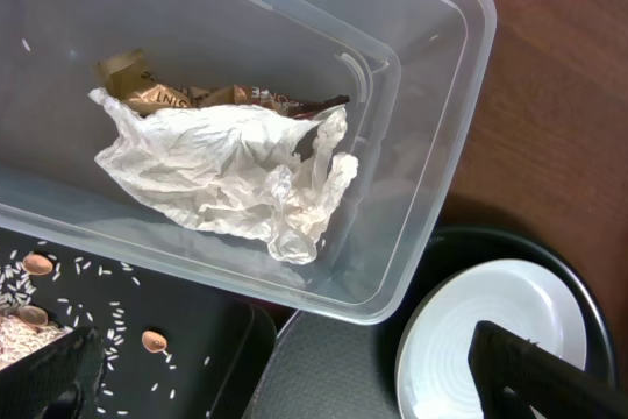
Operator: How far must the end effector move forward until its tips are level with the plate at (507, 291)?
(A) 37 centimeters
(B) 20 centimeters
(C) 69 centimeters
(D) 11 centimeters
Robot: B
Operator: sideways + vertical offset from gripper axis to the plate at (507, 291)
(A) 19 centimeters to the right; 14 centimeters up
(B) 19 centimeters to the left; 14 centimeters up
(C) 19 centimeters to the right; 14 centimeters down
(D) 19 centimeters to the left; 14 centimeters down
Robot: C
